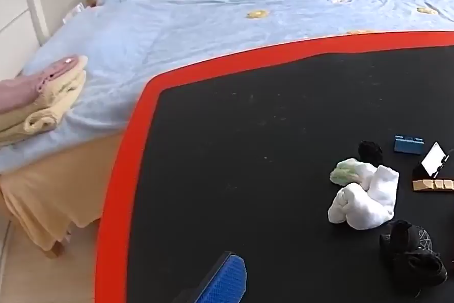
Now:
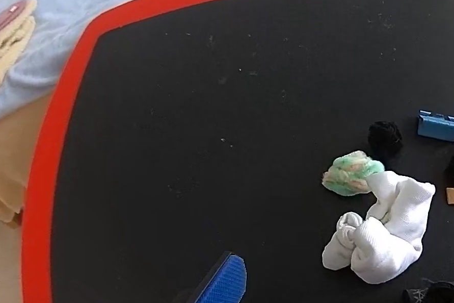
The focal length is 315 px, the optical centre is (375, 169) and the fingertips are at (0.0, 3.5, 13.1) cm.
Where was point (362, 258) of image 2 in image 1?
[352, 213]
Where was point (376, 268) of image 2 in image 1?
[361, 218]
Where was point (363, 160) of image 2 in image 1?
[355, 163]
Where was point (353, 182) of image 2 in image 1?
[349, 176]
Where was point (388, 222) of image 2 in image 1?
[367, 190]
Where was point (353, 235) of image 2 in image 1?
[347, 196]
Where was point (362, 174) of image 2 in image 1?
[354, 170]
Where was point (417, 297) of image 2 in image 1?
[387, 238]
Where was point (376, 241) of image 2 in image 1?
[361, 200]
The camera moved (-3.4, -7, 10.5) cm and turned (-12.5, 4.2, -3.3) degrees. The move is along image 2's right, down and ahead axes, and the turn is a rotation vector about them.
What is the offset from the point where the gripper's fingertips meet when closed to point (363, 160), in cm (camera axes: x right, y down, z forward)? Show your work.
In image 1: (355, 163)
Lens distortion: small
With the camera's turn undone = (355, 163) rotated by (12.5, -4.2, 3.3) degrees = (333, 91)
Shift in y = 91 - 160 = -69 px
Pixels from centre = 91 - 169 = -78 px
Depth = (focal length * move down - pixels from centre * move ahead) / shift = (315 * (-7) - (-78) * 10.5) / (-69) = (-2205 - (-819)) / (-69) = -1386 / (-69) = 20.1 cm
Right of the camera = (x - centre x) * depth / focal length = (363 - 375) * 20.1 / 315 = -0.8 cm
Down from the camera = (y - centre y) * depth / focal length = (160 - 169) * 20.1 / 315 = -0.6 cm
Offset = (right, down, depth) - fingertips = (-0.8, -0.6, 20.1) - (0.0, 3.5, 13.1) = (-0.8, -4.1, 7.0) cm
Would closing now pinch that exact spot? no
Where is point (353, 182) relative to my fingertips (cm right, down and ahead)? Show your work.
In image 1: (349, 176)
Lens distortion: small
With the camera's turn undone = (349, 176) rotated by (12.5, -4.2, 3.3) degrees = (326, 104)
Shift in y = 104 - 182 = -78 px
Pixels from centre = 104 - 169 = -65 px
Depth = (focal length * move down - pixels from centre * move ahead) / shift = (315 * (-7) - (-65) * 10.5) / (-78) = (-2205 - (-682.5)) / (-78) = -1522.5 / (-78) = 19.5 cm
Right of the camera = (x - centre x) * depth / focal length = (353 - 375) * 19.5 / 315 = -1.4 cm
Down from the camera = (y - centre y) * depth / focal length = (182 - 169) * 19.5 / 315 = 0.8 cm
Offset = (right, down, depth) - fingertips = (-1.4, 0.8, 19.5) - (0.0, 3.5, 13.1) = (-1.4, -2.7, 6.4) cm
Would closing now pinch that exact spot? no
